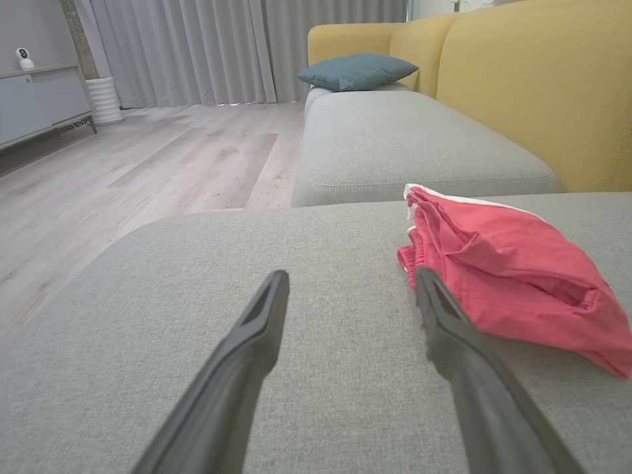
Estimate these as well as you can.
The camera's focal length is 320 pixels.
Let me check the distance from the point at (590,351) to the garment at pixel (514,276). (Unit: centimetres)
approximately 7.1 centimetres
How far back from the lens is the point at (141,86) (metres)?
approximately 3.617 metres
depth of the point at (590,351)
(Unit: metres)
approximately 0.183 metres
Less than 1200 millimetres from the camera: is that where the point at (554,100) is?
yes
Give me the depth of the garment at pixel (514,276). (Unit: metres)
approximately 0.191 metres
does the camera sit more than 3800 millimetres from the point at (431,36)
no
